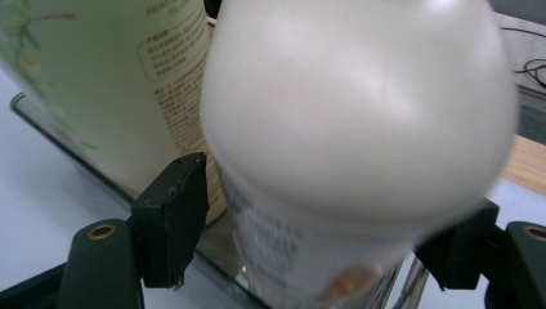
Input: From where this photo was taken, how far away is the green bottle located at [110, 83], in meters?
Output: About 0.097 m
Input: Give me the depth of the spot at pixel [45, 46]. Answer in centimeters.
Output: About 8.2 cm
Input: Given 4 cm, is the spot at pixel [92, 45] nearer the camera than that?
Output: No
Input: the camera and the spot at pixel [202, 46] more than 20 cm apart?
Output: No
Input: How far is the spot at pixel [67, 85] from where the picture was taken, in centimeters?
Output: About 9.4 cm
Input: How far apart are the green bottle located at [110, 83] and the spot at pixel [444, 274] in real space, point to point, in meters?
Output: About 0.121 m
